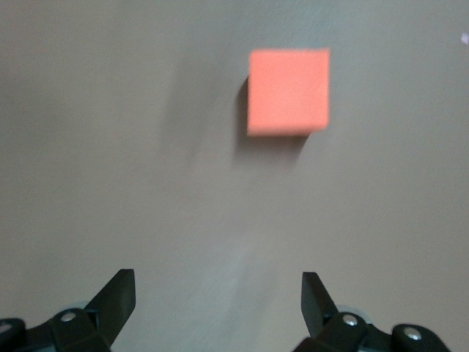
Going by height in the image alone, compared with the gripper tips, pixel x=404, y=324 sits lower.
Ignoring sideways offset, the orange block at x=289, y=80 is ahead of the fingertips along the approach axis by 68 millimetres.
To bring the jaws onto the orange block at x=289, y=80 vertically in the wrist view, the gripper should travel 133 millimetres up.
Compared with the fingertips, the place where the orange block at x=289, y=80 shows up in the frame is higher.
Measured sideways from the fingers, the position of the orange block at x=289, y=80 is 51 millimetres right.
